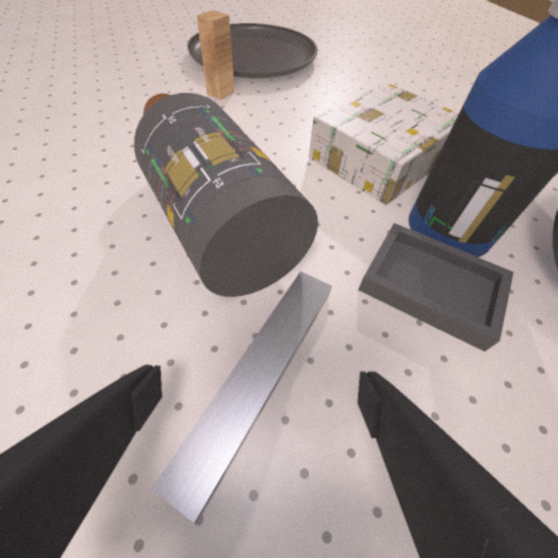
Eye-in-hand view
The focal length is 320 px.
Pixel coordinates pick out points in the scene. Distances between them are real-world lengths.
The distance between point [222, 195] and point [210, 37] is 23.0 centimeters.
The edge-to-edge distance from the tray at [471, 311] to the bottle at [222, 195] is 3.4 centimeters.
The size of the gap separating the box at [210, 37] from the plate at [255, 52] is 1.4 centimeters.
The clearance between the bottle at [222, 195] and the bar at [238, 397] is 0.5 centimeters.
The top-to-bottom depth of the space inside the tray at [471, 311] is 0.8 centimeters.
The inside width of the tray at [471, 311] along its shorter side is 4.1 centimeters.
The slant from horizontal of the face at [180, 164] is 36°.
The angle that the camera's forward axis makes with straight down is 36°.
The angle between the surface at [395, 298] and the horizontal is 89°.
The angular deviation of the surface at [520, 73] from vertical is 31°.
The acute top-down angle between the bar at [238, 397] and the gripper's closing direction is 62°.
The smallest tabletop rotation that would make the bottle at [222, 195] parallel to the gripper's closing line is 58°.
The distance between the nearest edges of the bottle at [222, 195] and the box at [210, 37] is 9.2 centimeters.
